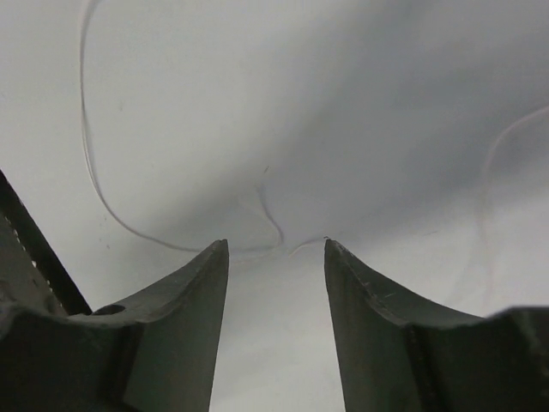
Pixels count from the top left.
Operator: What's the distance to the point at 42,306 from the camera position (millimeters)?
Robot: The depth is 327 millimeters.
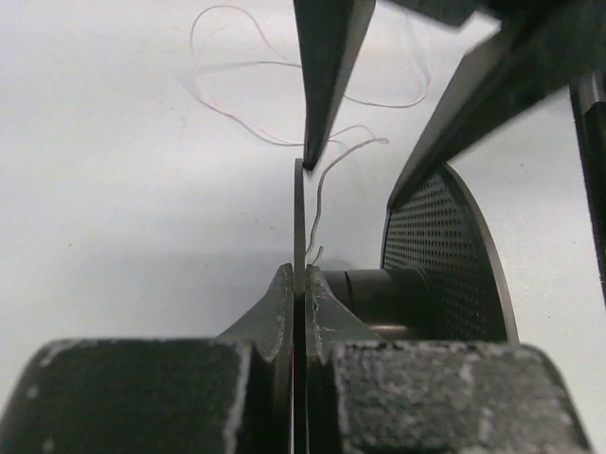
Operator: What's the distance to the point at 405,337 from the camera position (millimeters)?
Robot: The depth is 164 millimeters.
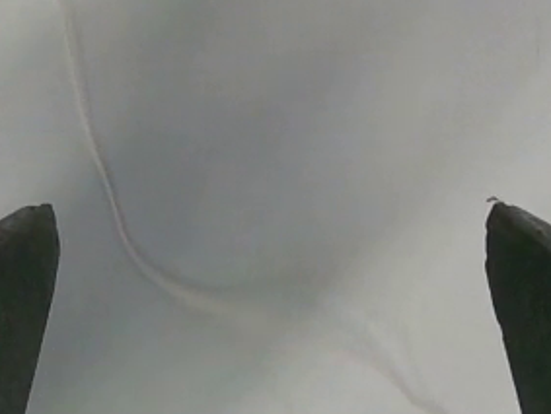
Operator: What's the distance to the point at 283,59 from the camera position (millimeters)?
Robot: The depth is 349 millimeters.
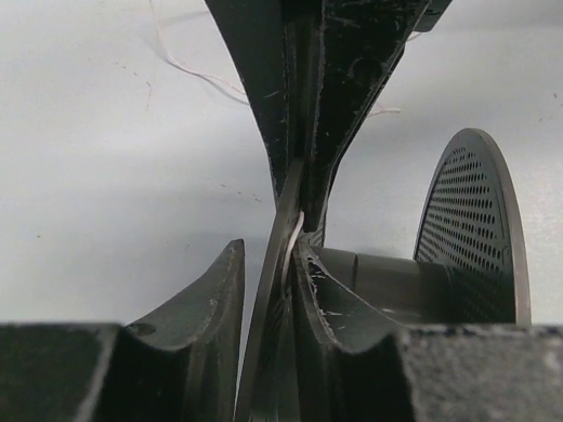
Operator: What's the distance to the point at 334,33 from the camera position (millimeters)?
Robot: The depth is 92 millimeters.
